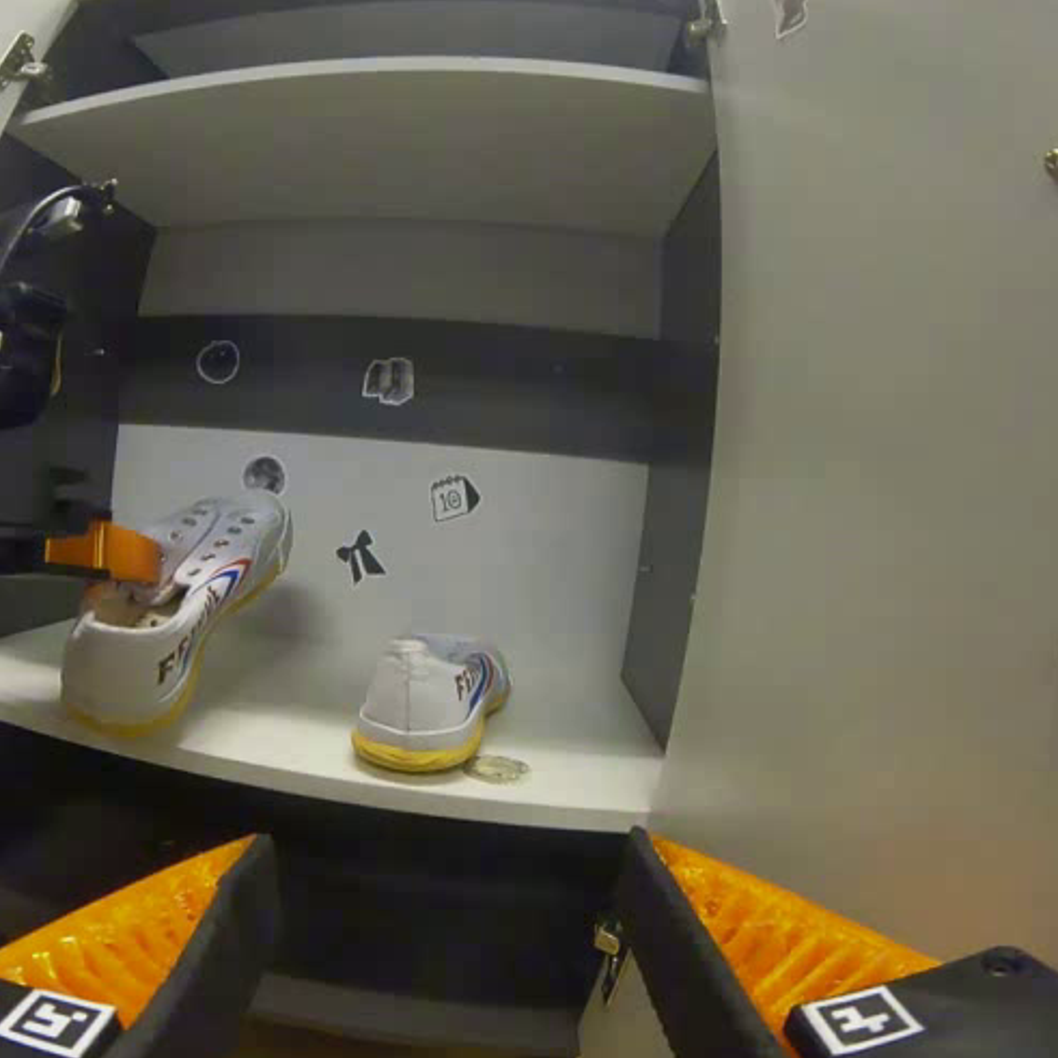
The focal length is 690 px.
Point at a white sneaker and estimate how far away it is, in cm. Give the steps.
Pixel: (440, 684)
Opposite edges: (371, 682), (483, 723)
Size in the image = √((483 - 371)² + (723 - 682)²) = 119 px
True size ≈ 6.4 cm
Distance = focal length × true size / size in the image = 690 × 6.4 / 119 = 37.1 cm
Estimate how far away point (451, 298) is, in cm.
56.2
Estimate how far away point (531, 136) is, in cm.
39.0
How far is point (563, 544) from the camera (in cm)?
57.8
